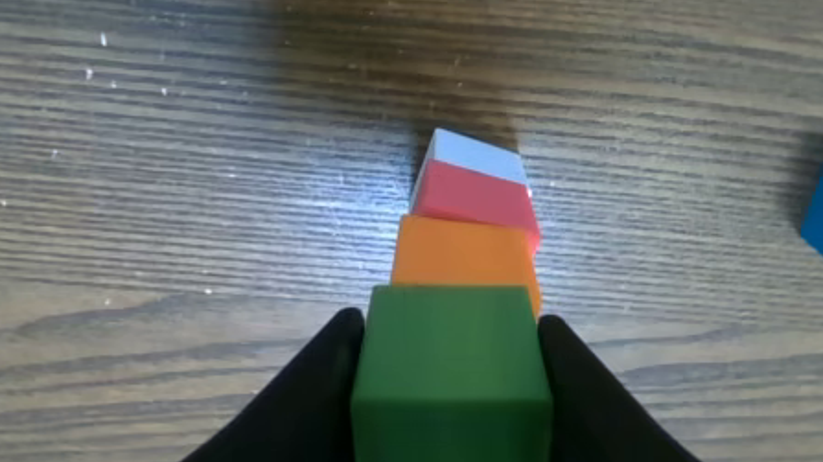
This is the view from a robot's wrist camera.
What is the depth gap between the gripper fingertips and the orange cube at <450, 253>, along the approach direction only? 0.019 m
Please estimate the fingertips' distance from the green cube at <453, 404>. 0.020 m
how far should the hand go to the side and up or down to be in front of the orange cube at <450, 253> 0.000 m to the right, then 0.004 m up
